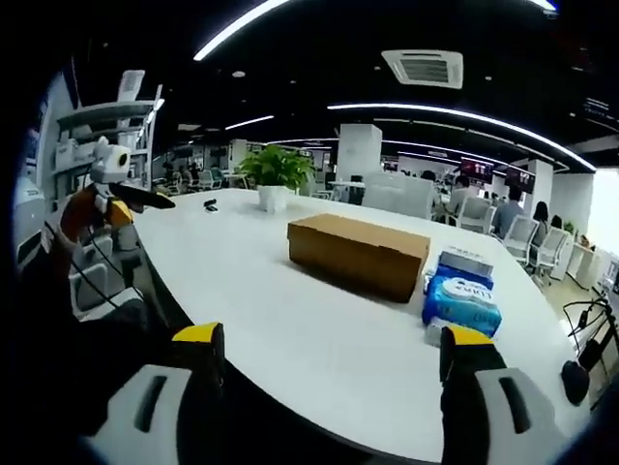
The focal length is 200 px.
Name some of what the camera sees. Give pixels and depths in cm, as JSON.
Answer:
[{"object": "blue pack", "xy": [462, 300], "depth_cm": 25.7}]

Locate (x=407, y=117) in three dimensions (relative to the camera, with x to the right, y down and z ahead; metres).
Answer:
(2.052, -2.940, 4.149)

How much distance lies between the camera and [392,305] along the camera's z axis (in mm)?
345

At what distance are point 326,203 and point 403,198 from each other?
506mm

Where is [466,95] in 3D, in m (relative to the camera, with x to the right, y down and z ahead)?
(2.392, -2.377, 2.180)

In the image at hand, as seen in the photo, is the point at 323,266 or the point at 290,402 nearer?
the point at 290,402

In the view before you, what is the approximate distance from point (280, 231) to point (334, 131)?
217.52 inches

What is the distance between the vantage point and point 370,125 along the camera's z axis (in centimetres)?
508.2

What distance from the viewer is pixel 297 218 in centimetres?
87.9

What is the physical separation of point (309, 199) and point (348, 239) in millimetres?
1067

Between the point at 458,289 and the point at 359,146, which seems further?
the point at 359,146

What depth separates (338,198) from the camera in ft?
13.29

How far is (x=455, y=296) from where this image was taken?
0.867 ft

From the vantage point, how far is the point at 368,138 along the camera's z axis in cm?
523.2

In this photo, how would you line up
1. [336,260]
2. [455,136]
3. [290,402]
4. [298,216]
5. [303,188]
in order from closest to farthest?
[290,402]
[336,260]
[298,216]
[303,188]
[455,136]

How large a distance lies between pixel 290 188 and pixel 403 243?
2.269ft

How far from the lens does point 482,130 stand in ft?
10.97

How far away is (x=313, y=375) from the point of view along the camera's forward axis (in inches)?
7.96
